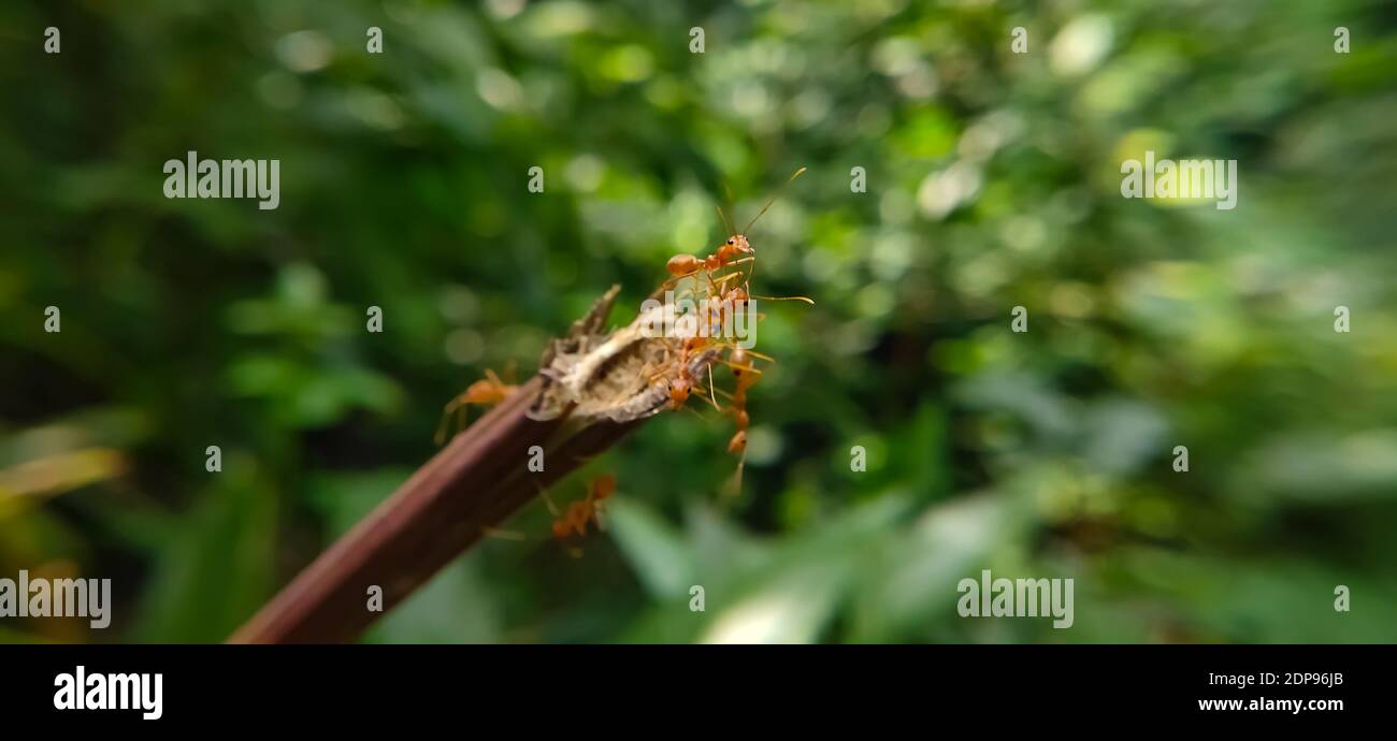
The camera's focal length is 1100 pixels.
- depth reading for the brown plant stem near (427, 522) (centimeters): 8.5
